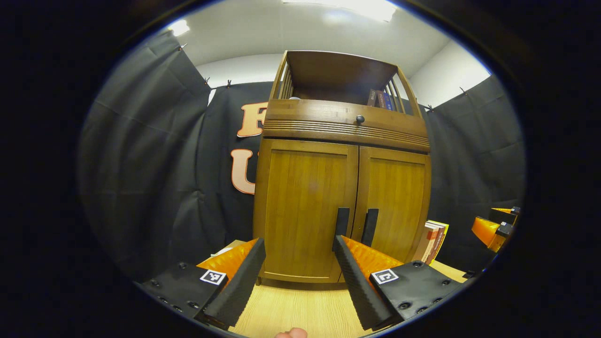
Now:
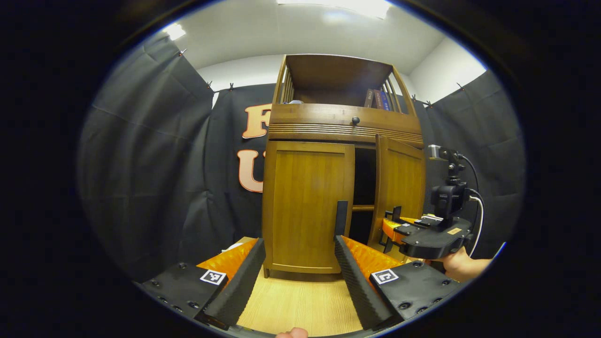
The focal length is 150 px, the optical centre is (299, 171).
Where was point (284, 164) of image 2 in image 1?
[280, 164]
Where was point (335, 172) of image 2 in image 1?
[335, 174]
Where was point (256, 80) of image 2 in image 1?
[254, 78]
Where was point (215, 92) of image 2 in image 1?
[212, 88]
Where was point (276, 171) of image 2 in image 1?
[270, 172]
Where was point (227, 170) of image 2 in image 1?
[219, 169]
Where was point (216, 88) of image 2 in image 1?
[213, 85]
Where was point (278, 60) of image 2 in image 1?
[277, 59]
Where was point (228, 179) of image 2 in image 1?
[221, 179]
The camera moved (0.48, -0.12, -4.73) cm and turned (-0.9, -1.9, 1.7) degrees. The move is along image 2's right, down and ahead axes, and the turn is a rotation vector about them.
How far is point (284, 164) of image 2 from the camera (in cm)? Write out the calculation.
Same point in image 1: (280, 164)
Lens distortion: small
Corrected for the turn = (280, 164) rotated by (0.9, 1.9, -1.7) degrees = (285, 162)
Parallax in y = 162 − 164 = -2 px, too small to triangulate
Estimated depth ≈ 45.6 cm
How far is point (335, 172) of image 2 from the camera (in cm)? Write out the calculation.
Same point in image 1: (335, 174)
Lens distortion: small
Corrected for the turn = (335, 174) rotated by (0.9, 1.9, -1.7) degrees = (340, 171)
Parallax in x = 340 − 335 = 5 px, too small to triangulate
Estimated depth ≈ 44.5 cm
